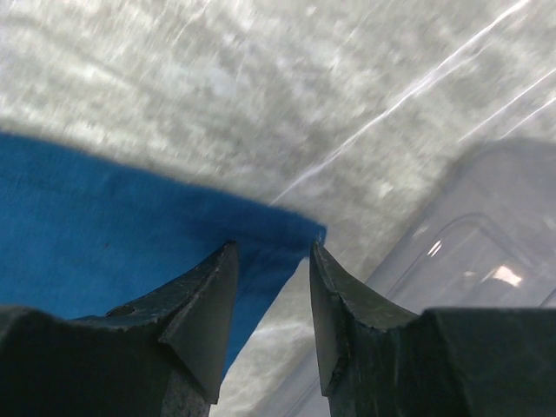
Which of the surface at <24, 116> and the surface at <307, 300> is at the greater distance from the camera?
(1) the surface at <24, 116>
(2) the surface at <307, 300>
(2) the surface at <307, 300>

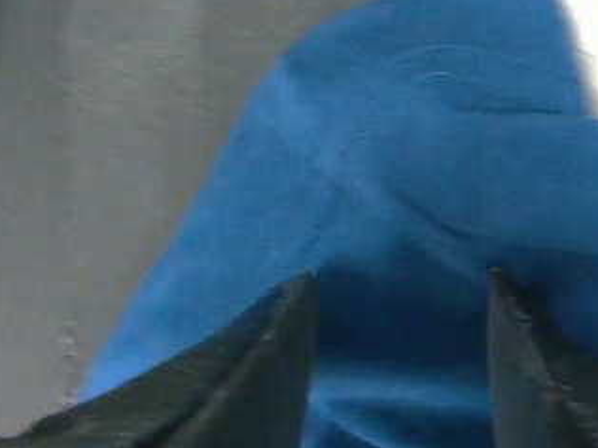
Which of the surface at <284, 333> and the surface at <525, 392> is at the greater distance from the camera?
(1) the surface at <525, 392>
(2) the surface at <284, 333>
(2) the surface at <284, 333>

